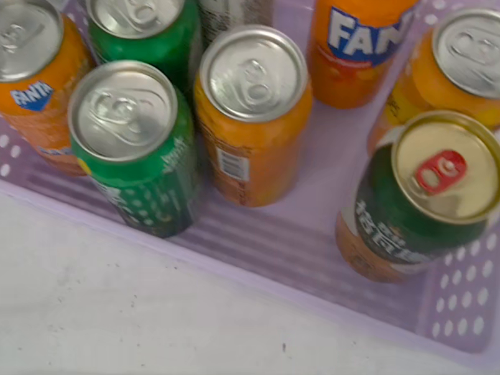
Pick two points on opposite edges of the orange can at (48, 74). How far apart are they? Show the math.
Actual size ~ 6.1 cm
Edge pixels: (4, 119), (82, 41)
Size in the image = sqrt((82 - 4)**2 + (119 - 41)**2) = 110 px
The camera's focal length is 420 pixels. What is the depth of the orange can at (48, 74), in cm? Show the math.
Depth = focal length * actual size / size in the image = 420 * 6.1 / 110 = 23.3 cm
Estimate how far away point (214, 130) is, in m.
0.222
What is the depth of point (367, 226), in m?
0.234
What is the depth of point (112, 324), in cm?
29.1
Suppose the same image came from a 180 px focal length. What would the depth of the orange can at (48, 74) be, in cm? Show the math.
Depth = focal length * actual size / size in the image = 180 * 6.1 / 110 = 10.0 cm
